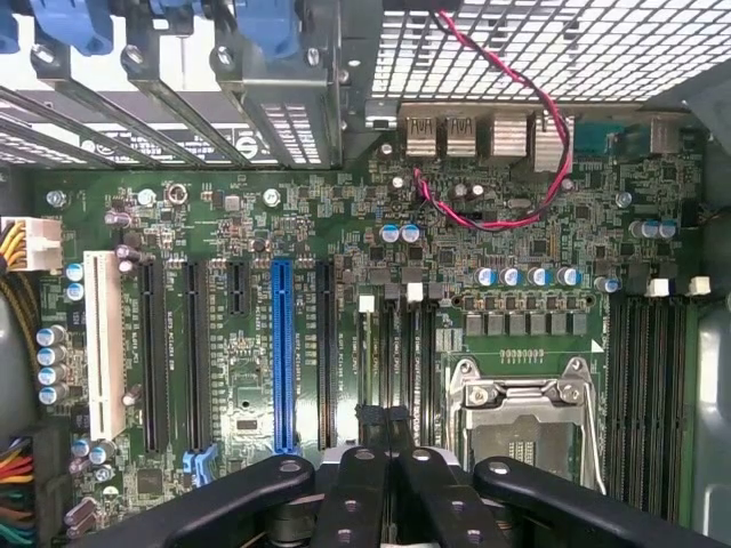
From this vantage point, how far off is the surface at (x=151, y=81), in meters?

I'd say 0.107 m.

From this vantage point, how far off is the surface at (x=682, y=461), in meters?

I'd say 0.226 m.

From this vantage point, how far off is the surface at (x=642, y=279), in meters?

I'd say 0.204 m.

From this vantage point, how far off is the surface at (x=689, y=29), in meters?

I'd say 0.120 m.

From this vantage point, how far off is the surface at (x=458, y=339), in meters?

I'd say 0.220 m.

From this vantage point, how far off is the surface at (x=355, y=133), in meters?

I'd say 0.210 m.

